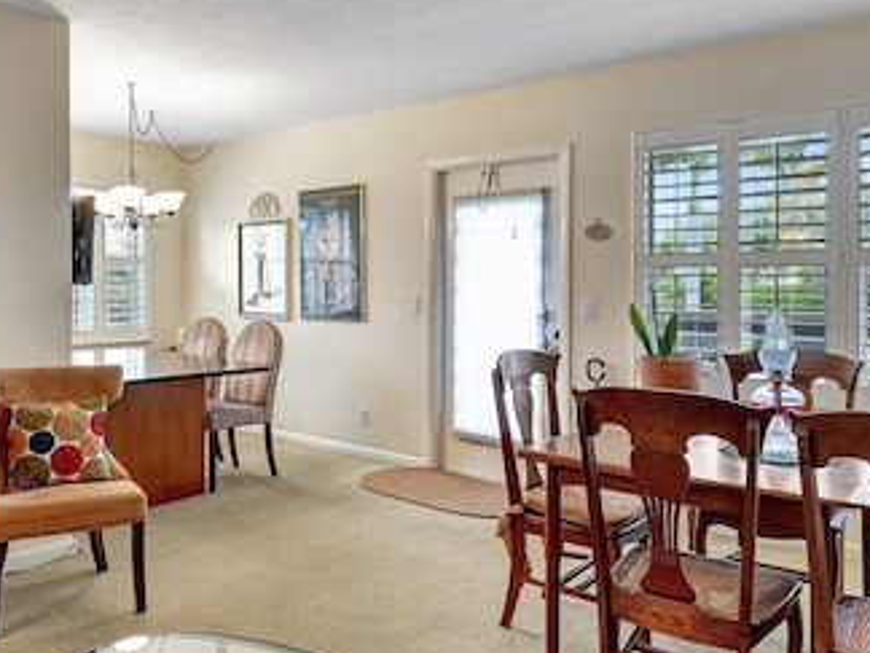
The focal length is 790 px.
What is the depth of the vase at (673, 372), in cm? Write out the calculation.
Edge pixels: (639, 372), (700, 373)
Real size ≈ 28.8 cm
Size in pixels = √((700 - 639)² + (373 - 372)²) = 61 px
Depth = focal length × real size / size in pixels = 790 × 28.8 / 61 = 373.0 cm
